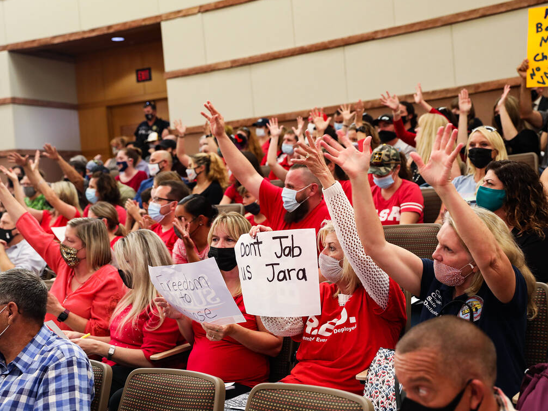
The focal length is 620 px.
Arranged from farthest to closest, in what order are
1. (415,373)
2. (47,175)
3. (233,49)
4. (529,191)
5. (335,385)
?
1. (47,175)
2. (233,49)
3. (529,191)
4. (335,385)
5. (415,373)

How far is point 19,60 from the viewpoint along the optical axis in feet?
37.2

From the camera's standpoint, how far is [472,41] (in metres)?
7.43

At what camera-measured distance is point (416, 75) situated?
308 inches

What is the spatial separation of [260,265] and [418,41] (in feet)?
19.3

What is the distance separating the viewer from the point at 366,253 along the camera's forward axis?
240 cm

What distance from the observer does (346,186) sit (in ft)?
14.1

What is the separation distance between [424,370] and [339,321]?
3.87 ft

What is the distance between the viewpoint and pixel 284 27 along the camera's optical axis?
28.7 feet

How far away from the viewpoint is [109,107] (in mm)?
12807

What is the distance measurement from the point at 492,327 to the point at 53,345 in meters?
1.63

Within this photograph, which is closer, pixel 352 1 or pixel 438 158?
pixel 438 158

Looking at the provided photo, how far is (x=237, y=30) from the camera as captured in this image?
30.0ft

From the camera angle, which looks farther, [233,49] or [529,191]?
[233,49]

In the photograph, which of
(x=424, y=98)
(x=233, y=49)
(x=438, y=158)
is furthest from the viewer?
(x=233, y=49)

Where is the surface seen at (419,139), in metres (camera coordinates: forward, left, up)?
(5.44, -1.27, 0.58)

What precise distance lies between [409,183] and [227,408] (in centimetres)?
242

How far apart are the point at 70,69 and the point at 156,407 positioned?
1157 cm

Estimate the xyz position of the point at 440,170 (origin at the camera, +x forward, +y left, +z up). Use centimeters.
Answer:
(210, -56, 12)

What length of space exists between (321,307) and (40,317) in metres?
1.17

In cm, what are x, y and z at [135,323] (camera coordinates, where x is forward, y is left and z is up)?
(329, 74, -62)

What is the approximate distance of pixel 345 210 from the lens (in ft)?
8.50
